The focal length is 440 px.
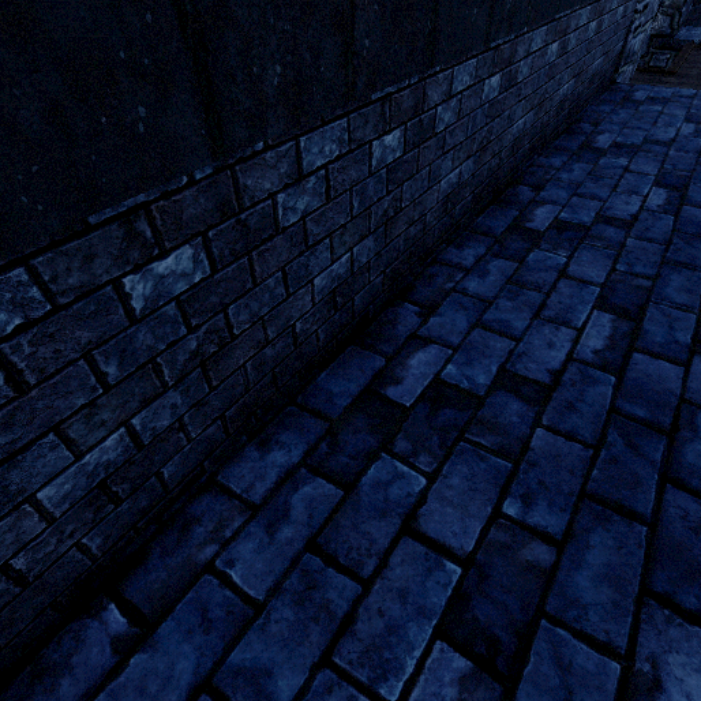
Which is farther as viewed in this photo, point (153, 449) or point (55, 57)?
point (153, 449)

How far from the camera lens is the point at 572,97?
498 centimetres

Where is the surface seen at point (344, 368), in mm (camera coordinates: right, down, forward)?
(-34, 104, 2328)

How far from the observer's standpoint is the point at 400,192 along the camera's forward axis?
2.43 m

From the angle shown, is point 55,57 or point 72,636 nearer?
point 55,57

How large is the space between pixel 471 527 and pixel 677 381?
1409mm

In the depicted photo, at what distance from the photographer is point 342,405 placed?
2148mm

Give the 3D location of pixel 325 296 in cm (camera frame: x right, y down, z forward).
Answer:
(-13, -26, 217)

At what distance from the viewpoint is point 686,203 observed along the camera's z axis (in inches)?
148

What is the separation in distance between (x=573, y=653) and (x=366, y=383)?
1364mm

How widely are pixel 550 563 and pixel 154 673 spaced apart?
1395mm

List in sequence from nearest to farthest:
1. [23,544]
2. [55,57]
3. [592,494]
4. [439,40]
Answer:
[55,57] → [23,544] → [592,494] → [439,40]

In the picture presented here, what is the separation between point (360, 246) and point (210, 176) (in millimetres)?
1037

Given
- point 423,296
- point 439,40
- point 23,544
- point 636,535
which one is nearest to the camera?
point 23,544

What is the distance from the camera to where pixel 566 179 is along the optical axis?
4156 millimetres

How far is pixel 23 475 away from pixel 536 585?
5.50 ft

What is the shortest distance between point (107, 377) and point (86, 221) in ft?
1.48

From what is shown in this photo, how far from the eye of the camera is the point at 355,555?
5.24ft

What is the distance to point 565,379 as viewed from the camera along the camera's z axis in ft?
7.37

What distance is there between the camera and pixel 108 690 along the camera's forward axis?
1.28m

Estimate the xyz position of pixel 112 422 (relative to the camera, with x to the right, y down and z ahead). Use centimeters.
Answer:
(-76, 23, 137)

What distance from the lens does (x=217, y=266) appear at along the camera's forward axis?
151 cm

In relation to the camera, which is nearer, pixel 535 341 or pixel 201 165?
pixel 201 165
